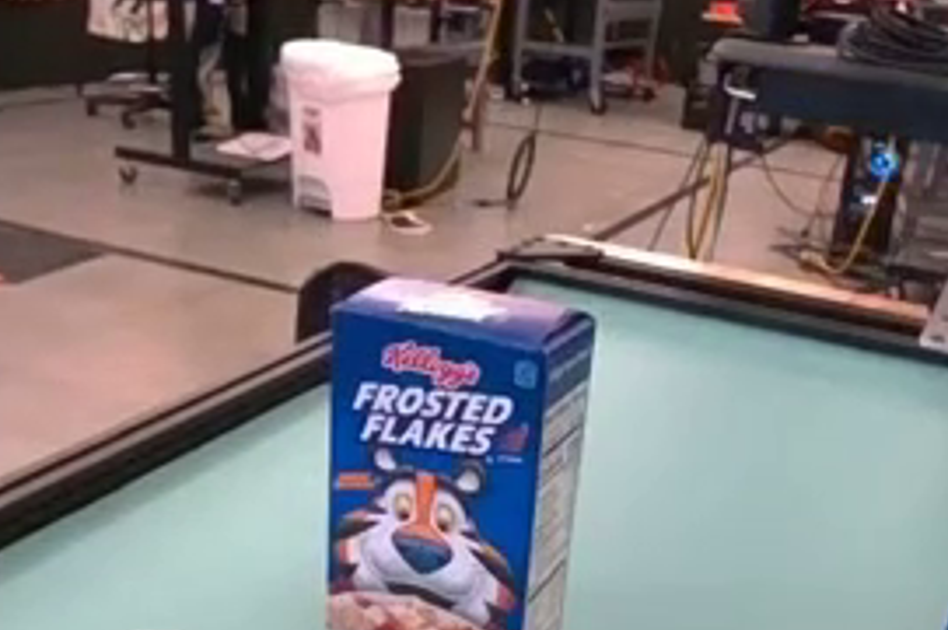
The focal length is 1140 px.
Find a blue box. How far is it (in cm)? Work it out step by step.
Position in the image: (453, 477)
Edge pixels: (332, 469), (575, 499)
Size in pixels = √((575 - 332)² + (499 - 469)²) = 245 px
Physical size ≈ 8.1 cm
Depth = focal length × physical size / size in pixels = 1140 × 8.1 / 245 = 37.7 cm
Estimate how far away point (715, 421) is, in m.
0.62
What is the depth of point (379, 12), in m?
5.23
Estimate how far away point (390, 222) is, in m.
4.77
